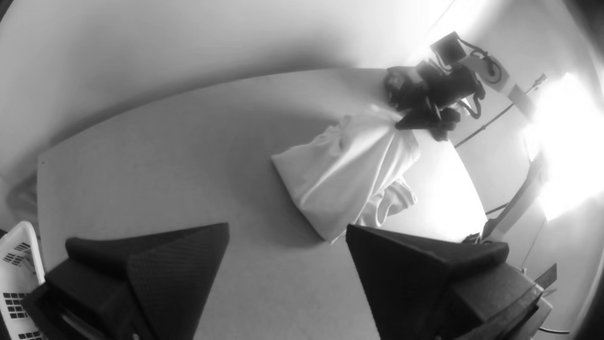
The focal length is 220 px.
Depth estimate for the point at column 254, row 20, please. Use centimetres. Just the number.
43.9
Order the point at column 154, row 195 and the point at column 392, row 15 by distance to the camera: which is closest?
point at column 154, row 195
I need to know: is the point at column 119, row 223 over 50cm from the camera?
No.
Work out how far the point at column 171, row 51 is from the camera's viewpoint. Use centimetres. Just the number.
40.1
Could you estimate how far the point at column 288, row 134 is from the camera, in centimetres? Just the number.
43.5
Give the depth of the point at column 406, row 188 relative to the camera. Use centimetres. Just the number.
40.2
